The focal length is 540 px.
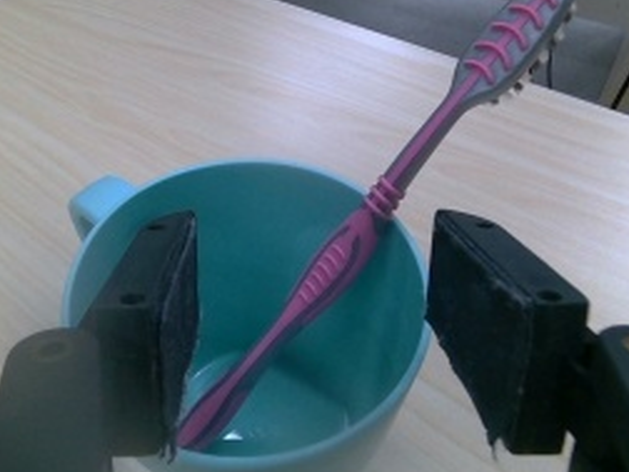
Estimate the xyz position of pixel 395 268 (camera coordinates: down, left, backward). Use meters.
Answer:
(0.008, -0.021, -0.145)

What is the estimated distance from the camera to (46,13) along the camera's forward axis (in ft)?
1.36

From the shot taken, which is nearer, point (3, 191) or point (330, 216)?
point (330, 216)

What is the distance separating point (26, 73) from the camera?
357 millimetres

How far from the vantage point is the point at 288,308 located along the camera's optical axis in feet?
0.51

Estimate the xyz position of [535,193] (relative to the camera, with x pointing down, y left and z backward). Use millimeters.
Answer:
(-23, -117, -300)

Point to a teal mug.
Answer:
(263, 333)

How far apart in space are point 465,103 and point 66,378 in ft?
0.33

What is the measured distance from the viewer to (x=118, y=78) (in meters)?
0.36

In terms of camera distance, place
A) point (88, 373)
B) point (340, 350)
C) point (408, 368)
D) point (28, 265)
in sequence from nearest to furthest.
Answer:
point (88, 373)
point (408, 368)
point (340, 350)
point (28, 265)

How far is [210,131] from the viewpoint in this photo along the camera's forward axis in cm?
32.4

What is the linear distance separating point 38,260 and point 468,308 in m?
0.23

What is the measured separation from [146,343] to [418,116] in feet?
0.98

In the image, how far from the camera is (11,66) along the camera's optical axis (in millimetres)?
362

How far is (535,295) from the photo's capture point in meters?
0.07

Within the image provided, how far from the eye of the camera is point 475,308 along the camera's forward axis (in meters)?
0.09

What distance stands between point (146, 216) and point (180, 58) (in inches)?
10.21

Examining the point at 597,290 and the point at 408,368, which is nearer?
the point at 408,368
